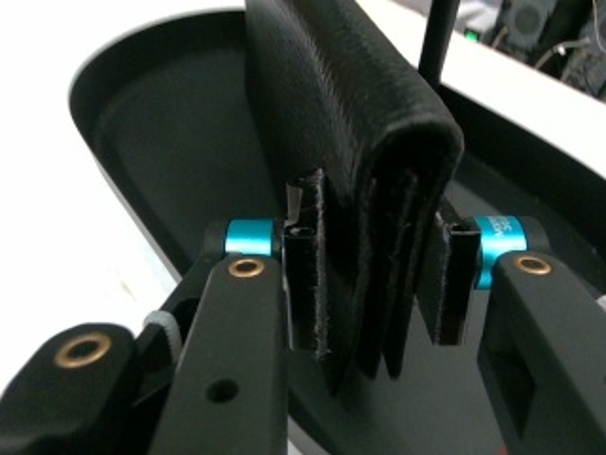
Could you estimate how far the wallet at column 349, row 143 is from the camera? ~89 millimetres
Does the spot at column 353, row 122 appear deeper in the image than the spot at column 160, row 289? no
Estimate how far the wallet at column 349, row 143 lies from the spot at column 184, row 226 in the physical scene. ~114 millimetres
